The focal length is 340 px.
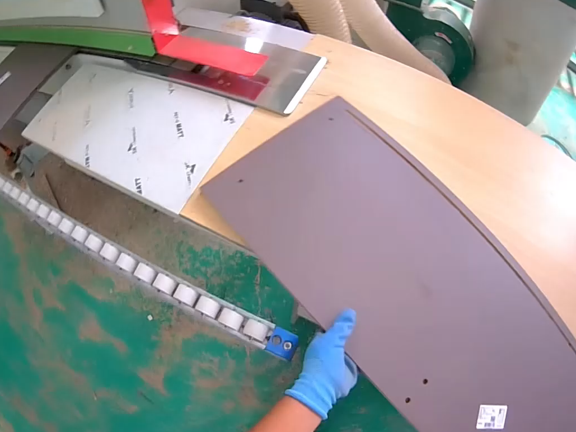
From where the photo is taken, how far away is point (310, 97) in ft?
2.32

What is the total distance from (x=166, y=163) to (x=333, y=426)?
47.54 inches

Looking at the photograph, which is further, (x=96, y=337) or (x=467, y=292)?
(x=96, y=337)

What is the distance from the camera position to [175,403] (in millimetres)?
1240

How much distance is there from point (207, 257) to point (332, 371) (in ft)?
3.83

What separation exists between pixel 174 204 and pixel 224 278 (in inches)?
36.19

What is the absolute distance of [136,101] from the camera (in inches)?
27.89

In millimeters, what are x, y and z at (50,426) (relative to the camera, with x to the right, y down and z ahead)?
(-1146, 988, 1121)

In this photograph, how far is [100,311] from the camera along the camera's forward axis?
4.597 ft

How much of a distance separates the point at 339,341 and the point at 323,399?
0.08 metres

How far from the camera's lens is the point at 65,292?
1430 mm

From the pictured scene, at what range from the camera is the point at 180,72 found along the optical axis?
0.75 m

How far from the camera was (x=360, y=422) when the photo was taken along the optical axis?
1.22m

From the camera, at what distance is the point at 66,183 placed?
1.73 meters

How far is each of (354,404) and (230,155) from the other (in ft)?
3.79

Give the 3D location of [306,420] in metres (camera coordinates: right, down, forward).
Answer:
(0.026, 0.266, 0.392)

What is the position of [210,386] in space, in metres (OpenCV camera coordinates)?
(-0.315, 0.694, 1.260)

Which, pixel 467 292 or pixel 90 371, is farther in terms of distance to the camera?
pixel 90 371

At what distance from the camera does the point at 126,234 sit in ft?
5.13

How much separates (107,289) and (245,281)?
2.203 feet
